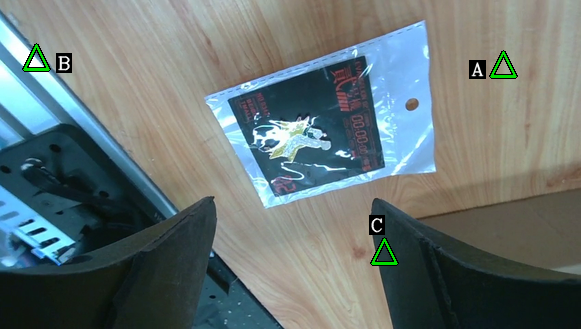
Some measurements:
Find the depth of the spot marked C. Roughly 12.3 cm
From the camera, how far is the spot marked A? Roughly 16.7 cm
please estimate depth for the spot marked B Roughly 15.6 cm
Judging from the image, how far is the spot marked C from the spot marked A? Roughly 13.2 cm
